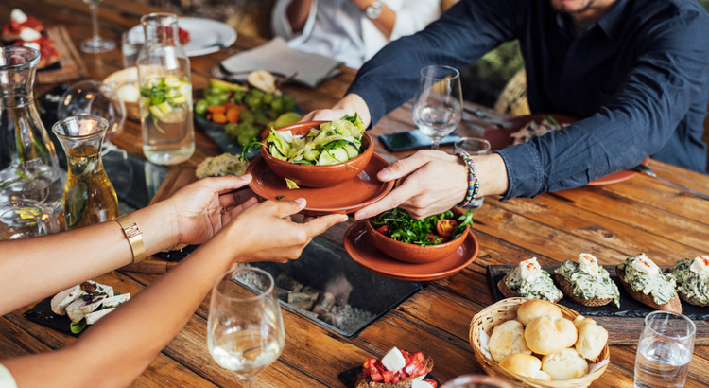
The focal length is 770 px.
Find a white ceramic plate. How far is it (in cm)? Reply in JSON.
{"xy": [198, 35], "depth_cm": 171.6}
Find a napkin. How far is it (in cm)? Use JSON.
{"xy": [280, 63], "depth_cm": 157.6}
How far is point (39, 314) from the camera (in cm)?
92.0
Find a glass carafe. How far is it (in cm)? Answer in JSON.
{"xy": [165, 93], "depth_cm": 117.0}
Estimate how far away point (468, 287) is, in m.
0.999
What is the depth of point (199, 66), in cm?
158.6
